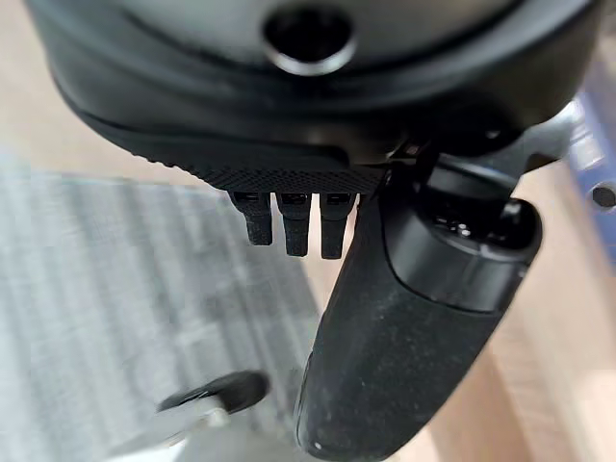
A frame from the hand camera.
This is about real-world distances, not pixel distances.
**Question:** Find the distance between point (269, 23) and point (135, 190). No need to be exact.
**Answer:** 62 cm

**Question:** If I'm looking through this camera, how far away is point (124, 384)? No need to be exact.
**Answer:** 48 cm

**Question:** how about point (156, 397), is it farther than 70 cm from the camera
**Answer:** nope

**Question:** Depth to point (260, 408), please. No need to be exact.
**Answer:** 54 cm

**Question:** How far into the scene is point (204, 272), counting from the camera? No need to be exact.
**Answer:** 56 cm

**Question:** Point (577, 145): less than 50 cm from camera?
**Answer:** yep

